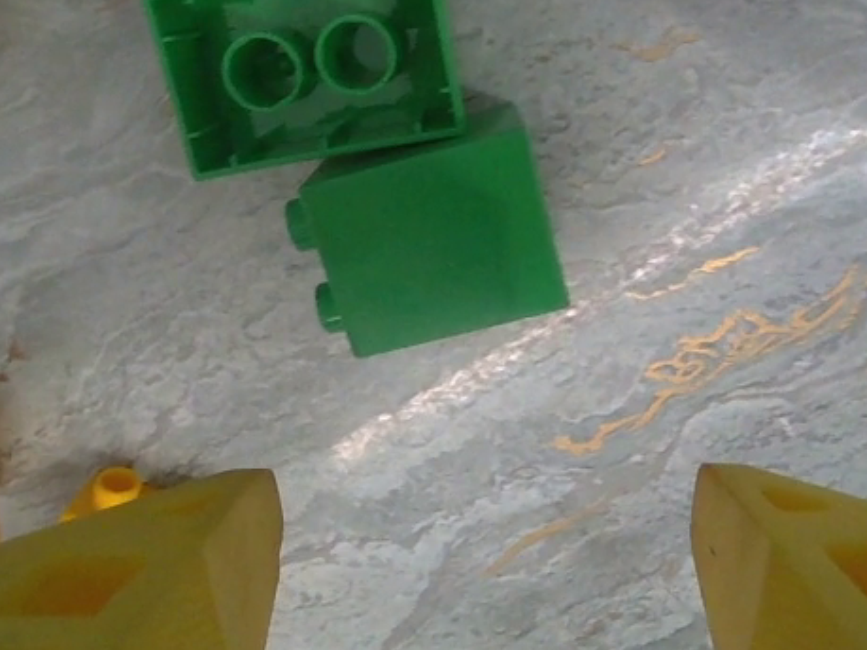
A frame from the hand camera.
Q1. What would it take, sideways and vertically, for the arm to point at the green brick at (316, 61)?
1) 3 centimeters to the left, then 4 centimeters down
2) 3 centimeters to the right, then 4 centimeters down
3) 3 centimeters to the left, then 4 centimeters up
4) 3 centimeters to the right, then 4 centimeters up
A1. 3

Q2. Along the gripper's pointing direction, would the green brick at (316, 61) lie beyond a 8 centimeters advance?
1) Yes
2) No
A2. 2

